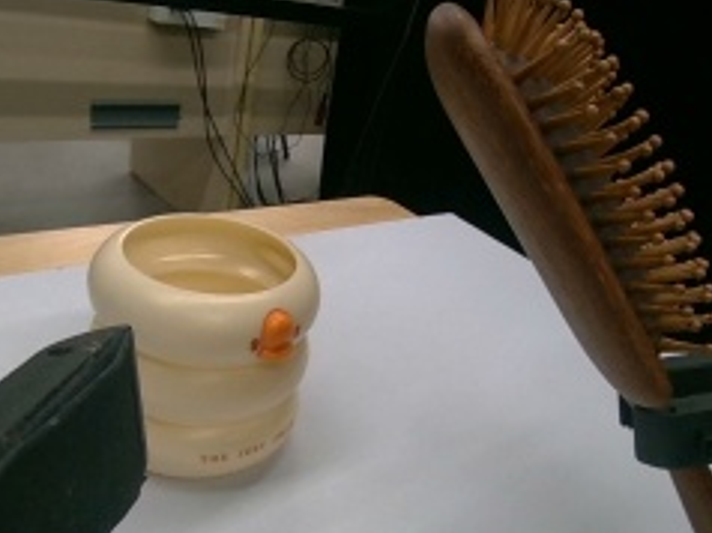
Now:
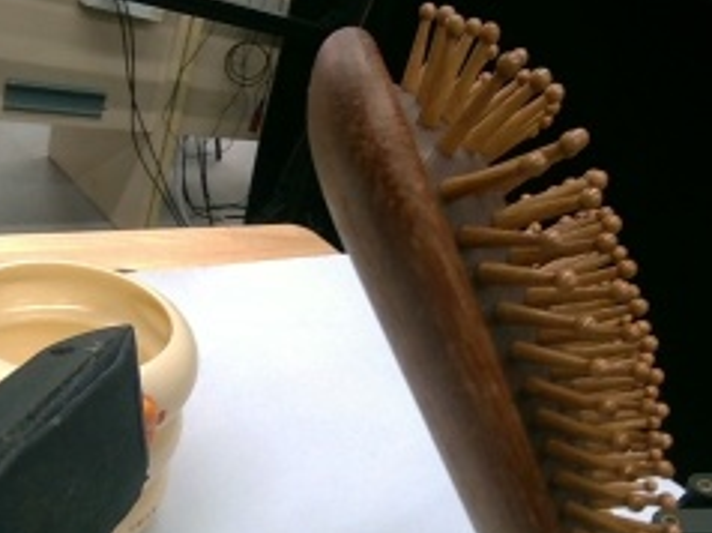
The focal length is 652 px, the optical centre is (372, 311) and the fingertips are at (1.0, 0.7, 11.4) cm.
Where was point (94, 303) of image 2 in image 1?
[227, 252]
